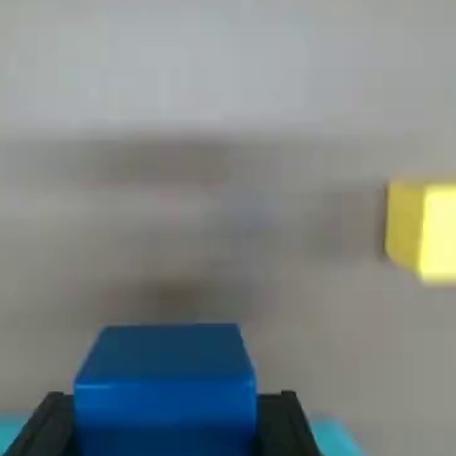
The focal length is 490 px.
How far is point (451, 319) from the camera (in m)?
0.333
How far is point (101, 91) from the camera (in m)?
0.282
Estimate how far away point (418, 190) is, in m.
0.269
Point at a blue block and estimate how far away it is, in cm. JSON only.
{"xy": [164, 427], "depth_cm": 11.9}
